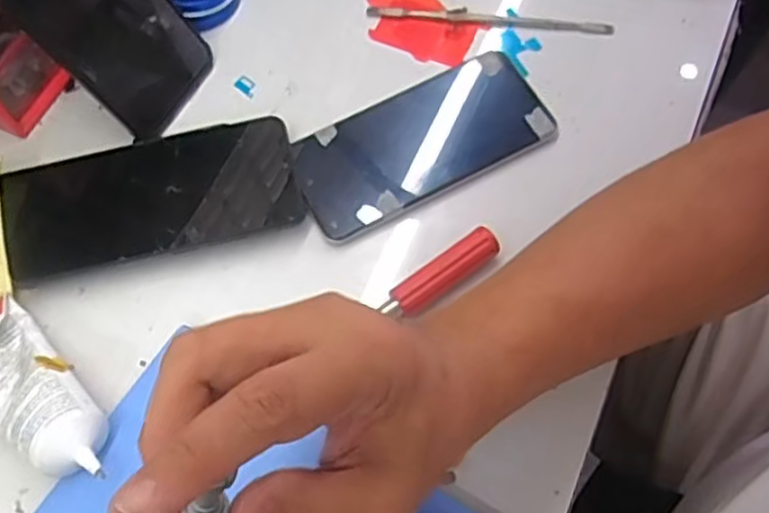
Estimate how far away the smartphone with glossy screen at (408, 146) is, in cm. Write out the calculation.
Opposite edges: (304, 200), (531, 87)
Physical size parallel to the image plane ≈ 15.6 cm
Size in pixels = √((531 − 304)² + (200 − 87)²) = 254 px
Focal length ≈ 720 px
Distance from the camera = focal length × physical size / size in pixels = 720 × 15.6 / 254 = 44.2 cm
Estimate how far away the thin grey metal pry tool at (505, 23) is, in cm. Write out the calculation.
Opposite edges: (366, 9), (614, 30)
Physical size parallel to the image plane ≈ 16.6 cm
Size in pixels = √((614 − 366)² + (30 − 9)²) = 249 px
Distance from the camera = focal length × physical size / size in pixels = 720 × 16.6 / 249 = 48.0 cm
